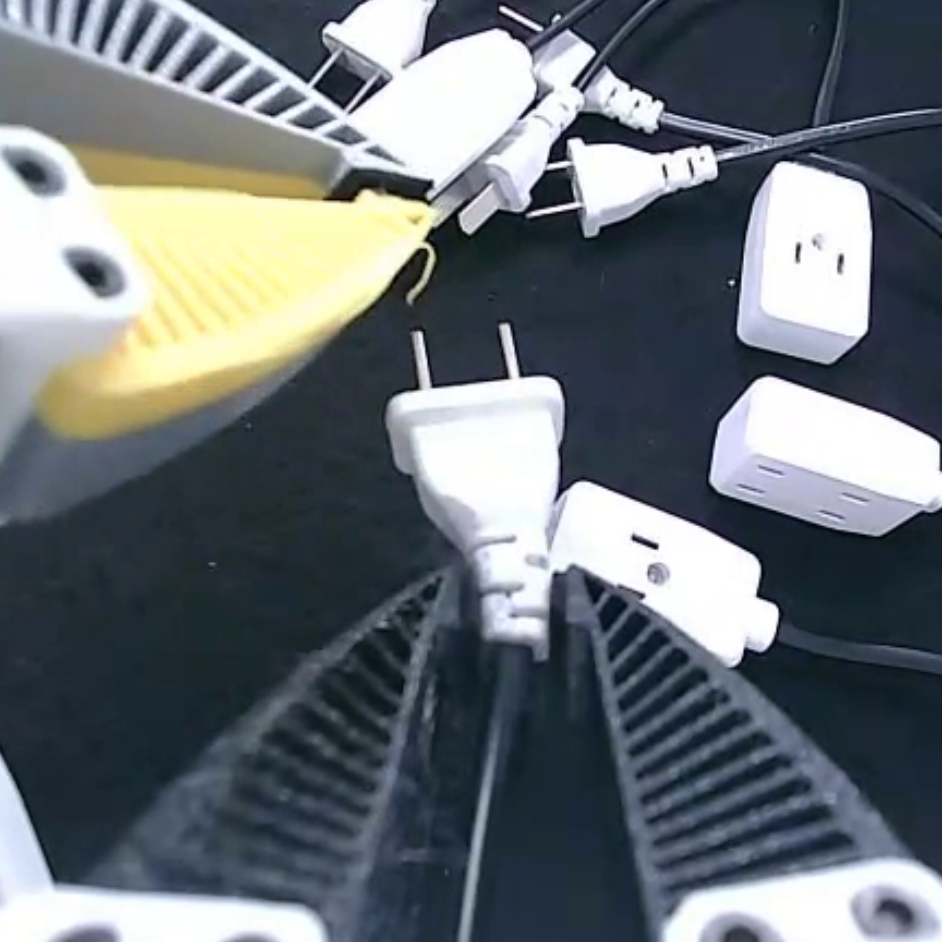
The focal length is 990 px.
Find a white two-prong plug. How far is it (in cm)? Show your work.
Pixel: (478, 443)
Edge pixels: (414, 481), (555, 492)
Size in pixels = √((555 - 414)² + (492 - 481)²) = 141 px
Real size ≈ 1.8 cm
Depth = focal length · real size / size in pixels = 990 · 1.8 / 141 = 12.6 cm
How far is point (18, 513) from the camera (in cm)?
9.6
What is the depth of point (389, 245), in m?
0.125
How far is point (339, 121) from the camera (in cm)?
12.8
